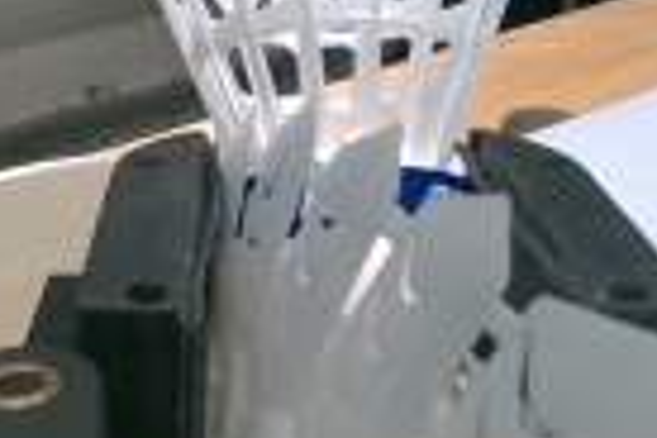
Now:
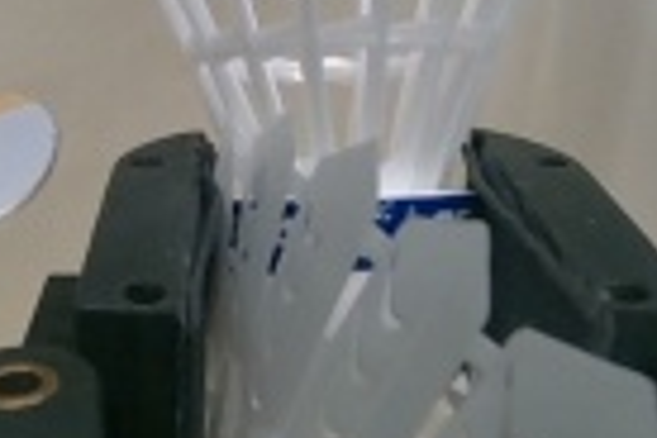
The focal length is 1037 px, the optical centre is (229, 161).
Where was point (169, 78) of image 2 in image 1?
hidden
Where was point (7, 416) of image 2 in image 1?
on the gripper
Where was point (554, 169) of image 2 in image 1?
on the gripper
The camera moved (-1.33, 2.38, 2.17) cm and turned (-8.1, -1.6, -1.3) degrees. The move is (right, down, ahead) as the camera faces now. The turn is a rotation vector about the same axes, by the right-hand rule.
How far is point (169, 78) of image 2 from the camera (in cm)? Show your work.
Same point in image 1: hidden, so can't triangulate
Estimated depth ≈ 14.8 cm
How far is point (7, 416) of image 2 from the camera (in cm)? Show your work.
Same point in image 1: it moves with the camera, so can't triangulate
Estimated depth ≈ 6.8 cm
